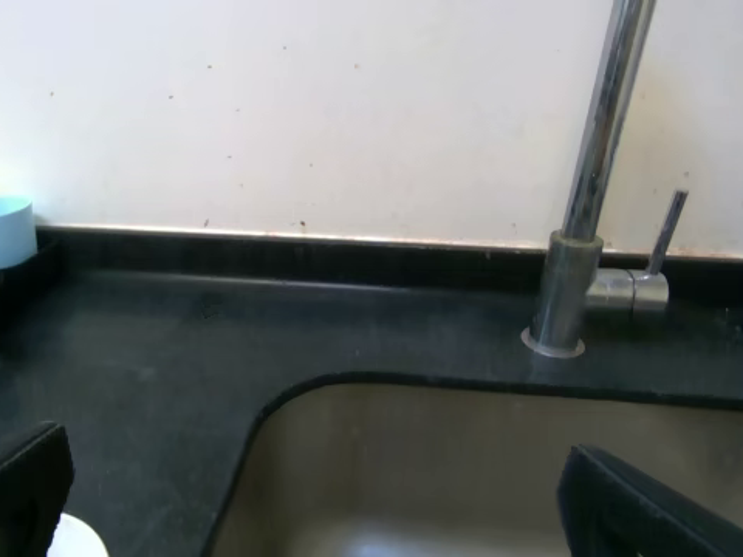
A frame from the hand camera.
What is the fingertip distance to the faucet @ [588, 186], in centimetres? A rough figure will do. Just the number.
35

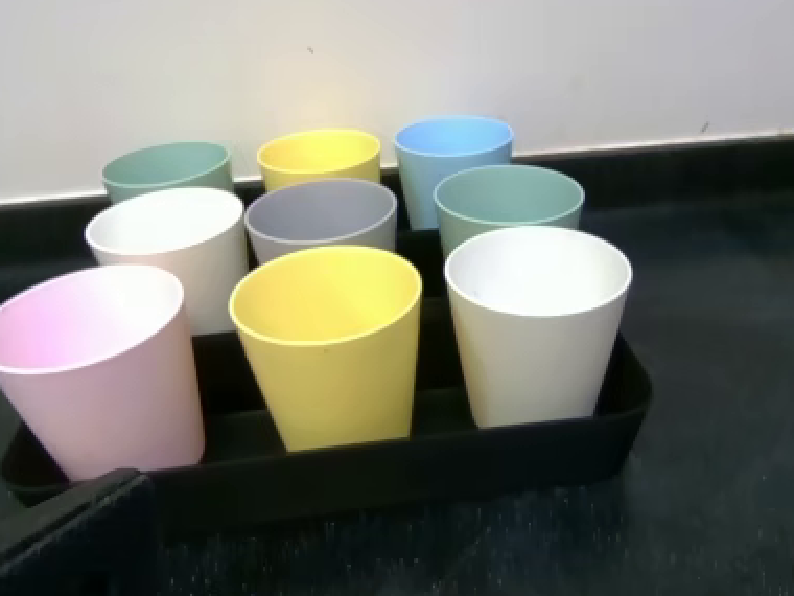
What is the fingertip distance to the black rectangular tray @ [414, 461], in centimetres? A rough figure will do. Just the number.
17

